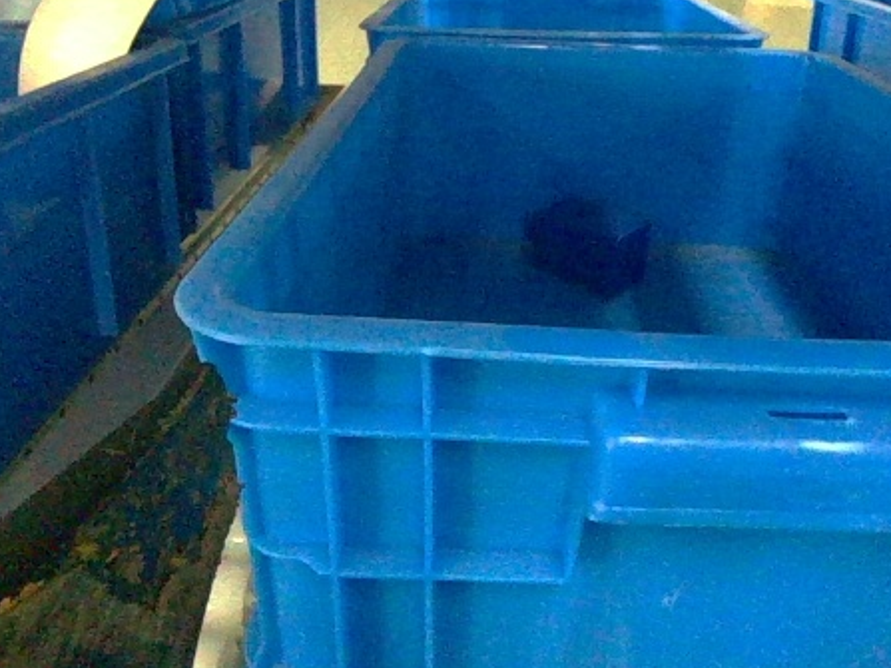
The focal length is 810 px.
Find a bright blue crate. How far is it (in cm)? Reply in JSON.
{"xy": [513, 10], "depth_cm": 99.7}
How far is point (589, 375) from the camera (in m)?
0.19
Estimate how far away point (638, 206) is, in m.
0.61
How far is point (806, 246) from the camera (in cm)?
56.4
